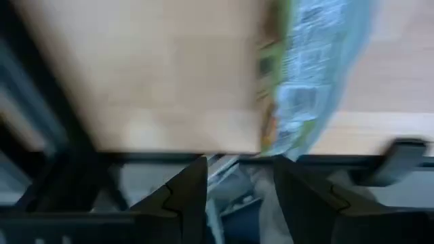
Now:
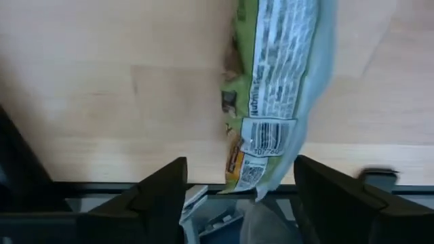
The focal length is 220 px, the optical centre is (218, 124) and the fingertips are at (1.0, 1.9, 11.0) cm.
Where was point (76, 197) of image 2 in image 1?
[118, 165]
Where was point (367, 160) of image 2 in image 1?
[399, 130]
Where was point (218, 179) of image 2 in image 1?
[249, 147]
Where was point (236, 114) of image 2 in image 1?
[272, 80]
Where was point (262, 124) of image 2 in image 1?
[297, 89]
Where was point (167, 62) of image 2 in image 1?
[201, 30]
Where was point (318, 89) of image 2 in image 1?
[354, 51]
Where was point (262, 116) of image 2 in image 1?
[297, 81]
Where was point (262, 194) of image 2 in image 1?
[294, 158]
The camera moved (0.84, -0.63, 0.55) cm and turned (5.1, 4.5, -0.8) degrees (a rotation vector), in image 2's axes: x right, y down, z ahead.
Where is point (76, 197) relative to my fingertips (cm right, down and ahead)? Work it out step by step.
In image 1: (118, 165)
Lens distortion: small
Without the rotation = (118, 165) rotated by (-5.1, -4.5, 0.8) degrees = (93, 186)
Disparity in x = 93 − 76 = 17 px
Pixels from centre = 93 − 218 = -125 px
Depth = (focal length × move right − pixels from centre × move ahead) ÷ disparity = (220 × 0.84 − (-125) × 0.55) ÷ 17 = (184.8 − (-68.75)) ÷ 17 = 253.55 ÷ 17 = 14.9 cm
Right of the camera = (x − centre x) × depth ÷ focal length = (76 − 218) × 14.9 ÷ 220 = -9.6 cm
Down from the camera = (y − centre y) × depth ÷ focal length = (197 − 124) × 14.9 ÷ 220 = 4.9 cm
Offset = (right, down, depth) − fingertips = (-9.6, 4.9, 14.9) − (1.0, 1.9, 11.0) = (-10.6, 3.0, 3.9) cm
Between the fingers? no
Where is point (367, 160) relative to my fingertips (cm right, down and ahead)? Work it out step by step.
In image 1: (399, 130)
Lens distortion: small
Without the rotation = (399, 130) rotated by (-5.1, -4.5, 0.8) degrees = (373, 151)
Disparity in y = 151 − 160 = -9 px, too small to triangulate
Depth by eye ≈ 15.9 cm
Right of the camera = (x − centre x) × depth ÷ focal length = (367 − 218) × 15.9 ÷ 220 = 10.8 cm
Down from the camera = (y − centre y) × depth ÷ focal length = (160 − 124) × 15.9 ÷ 220 = 2.6 cm
Offset = (right, down, depth) − fingertips = (10.8, 2.6, 15.9) − (1.0, 1.9, 11.0) = (9.8, 0.7, 4.9) cm
Between the fingers? no
